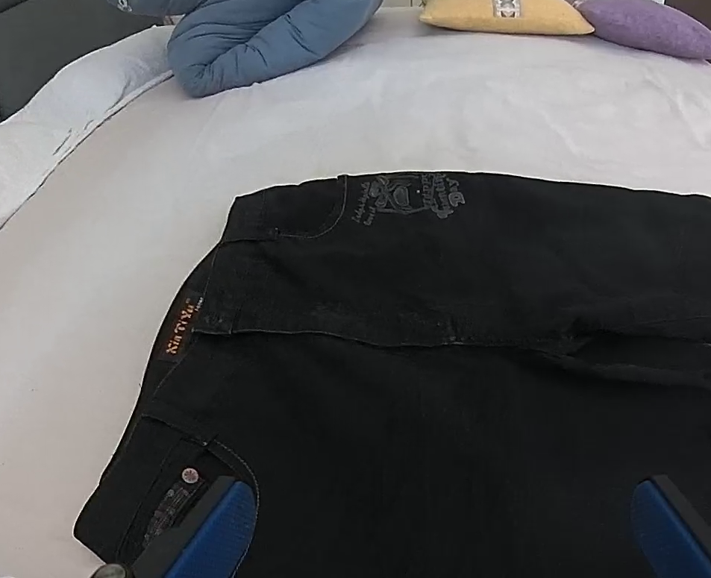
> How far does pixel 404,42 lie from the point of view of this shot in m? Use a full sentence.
The depth of pixel 404,42 is 0.89 m.
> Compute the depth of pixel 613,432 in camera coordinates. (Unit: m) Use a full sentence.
Pixel 613,432 lies at roughly 0.21 m from the camera.
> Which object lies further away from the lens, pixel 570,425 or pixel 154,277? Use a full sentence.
When pixel 570,425 and pixel 154,277 are compared by camera distance, the farther is pixel 154,277.
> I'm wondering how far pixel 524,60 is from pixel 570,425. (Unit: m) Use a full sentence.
distance from pixel 570,425 to pixel 524,60 is roughly 0.75 m
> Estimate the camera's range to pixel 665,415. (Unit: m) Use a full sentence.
From the viewpoint of this photo, pixel 665,415 is 0.21 m away.
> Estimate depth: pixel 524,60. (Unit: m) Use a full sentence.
The depth of pixel 524,60 is 0.74 m.
